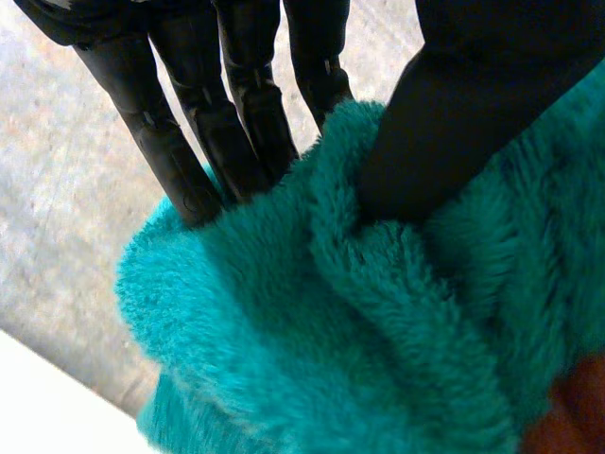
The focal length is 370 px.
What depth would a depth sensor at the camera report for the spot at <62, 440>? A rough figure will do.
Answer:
About 0.37 metres.
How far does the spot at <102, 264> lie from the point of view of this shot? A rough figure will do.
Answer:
About 0.42 metres.
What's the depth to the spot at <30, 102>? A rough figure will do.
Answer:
About 0.40 metres.
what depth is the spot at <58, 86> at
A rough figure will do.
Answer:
About 0.40 metres.
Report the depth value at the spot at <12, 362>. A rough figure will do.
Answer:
About 0.38 metres.
